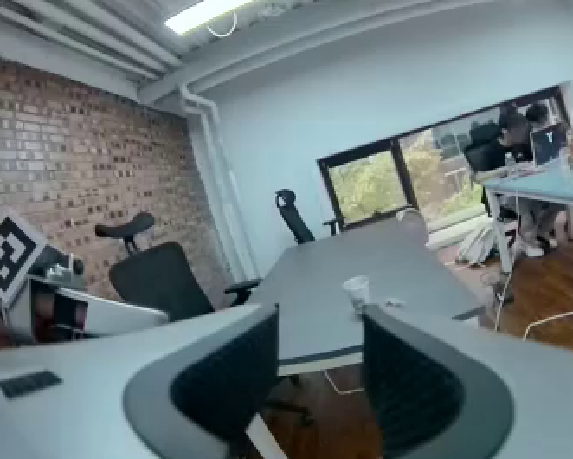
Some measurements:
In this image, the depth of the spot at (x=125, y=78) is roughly 74 in.
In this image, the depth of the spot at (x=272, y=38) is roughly 71 in.
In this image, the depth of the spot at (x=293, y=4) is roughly 78 in.
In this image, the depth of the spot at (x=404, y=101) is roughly 92 in.
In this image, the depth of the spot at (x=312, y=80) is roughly 96 in.
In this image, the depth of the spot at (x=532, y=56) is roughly 72 in.
